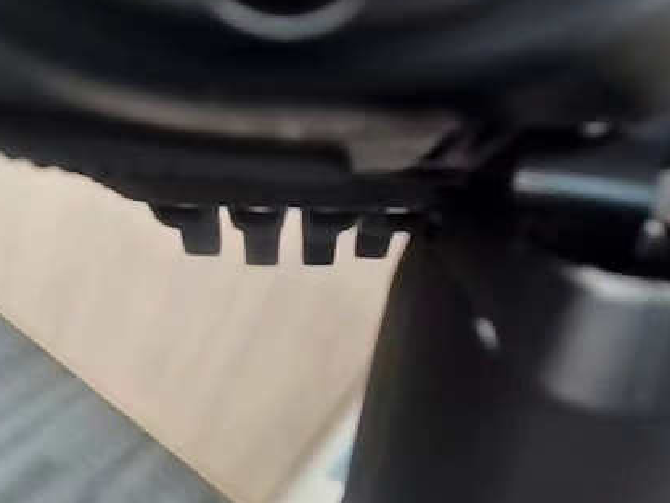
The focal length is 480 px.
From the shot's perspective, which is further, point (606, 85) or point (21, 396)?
point (21, 396)

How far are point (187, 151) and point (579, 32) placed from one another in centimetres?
4.1

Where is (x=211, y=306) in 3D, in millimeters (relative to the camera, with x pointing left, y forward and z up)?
(171, 648, -76)

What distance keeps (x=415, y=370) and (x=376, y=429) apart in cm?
1.2

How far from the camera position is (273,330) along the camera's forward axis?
627 mm

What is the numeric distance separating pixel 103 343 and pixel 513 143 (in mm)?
835

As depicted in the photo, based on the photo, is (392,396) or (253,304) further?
(253,304)

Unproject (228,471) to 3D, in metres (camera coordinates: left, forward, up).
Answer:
(0.180, 0.787, -0.375)

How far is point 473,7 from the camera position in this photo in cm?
4.4

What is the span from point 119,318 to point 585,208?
0.776 meters

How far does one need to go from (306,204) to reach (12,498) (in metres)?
0.750

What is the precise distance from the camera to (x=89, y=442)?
2.285 feet

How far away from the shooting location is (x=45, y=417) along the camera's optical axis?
0.694m

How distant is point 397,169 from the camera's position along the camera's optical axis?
58 mm

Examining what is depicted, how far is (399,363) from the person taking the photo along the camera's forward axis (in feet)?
0.205

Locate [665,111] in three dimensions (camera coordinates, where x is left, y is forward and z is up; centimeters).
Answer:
(-3.4, 5.3, 1.4)

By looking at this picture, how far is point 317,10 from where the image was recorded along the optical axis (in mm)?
45

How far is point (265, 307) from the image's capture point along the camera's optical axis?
2.017 ft

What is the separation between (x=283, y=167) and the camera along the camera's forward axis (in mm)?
58

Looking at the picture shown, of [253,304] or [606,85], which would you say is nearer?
[606,85]

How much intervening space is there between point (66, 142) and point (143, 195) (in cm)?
1.7
